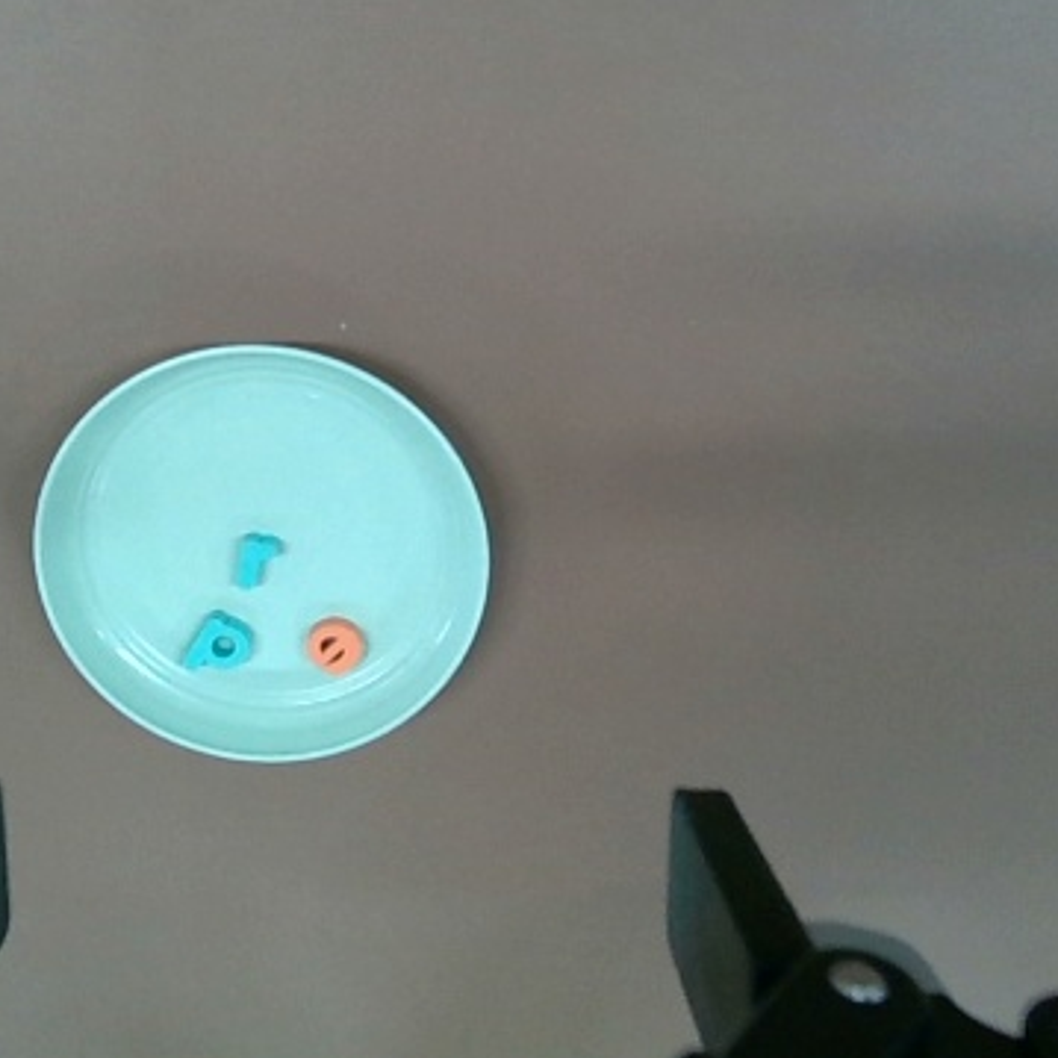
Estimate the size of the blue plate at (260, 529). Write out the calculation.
True span ≈ 19.6 cm
Edges: (36, 554), (487, 554)
Span in pixels = 487 − 36 = 451 px
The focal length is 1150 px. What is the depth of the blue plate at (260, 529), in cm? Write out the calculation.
Depth = focal length × true span / span in pixels = 1150 × 19.6 / 451 = 50.0 cm
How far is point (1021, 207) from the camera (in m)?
0.47
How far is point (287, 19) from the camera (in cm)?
45.1
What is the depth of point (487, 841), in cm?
56.1
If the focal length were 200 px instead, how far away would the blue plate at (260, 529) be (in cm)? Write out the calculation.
Depth = focal length × true span / span in pixels = 200 × 19.6 / 451 = 8.7 cm
